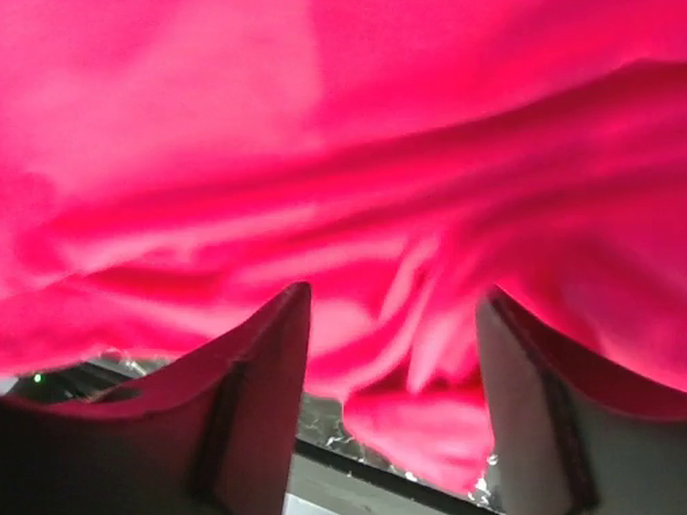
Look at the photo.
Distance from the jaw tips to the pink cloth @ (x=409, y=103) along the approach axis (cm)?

About 3.5 cm.

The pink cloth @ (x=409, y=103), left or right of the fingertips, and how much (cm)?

Right 0.5 cm.

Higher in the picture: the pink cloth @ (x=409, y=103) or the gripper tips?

The pink cloth @ (x=409, y=103).

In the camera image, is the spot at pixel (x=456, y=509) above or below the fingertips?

Below.

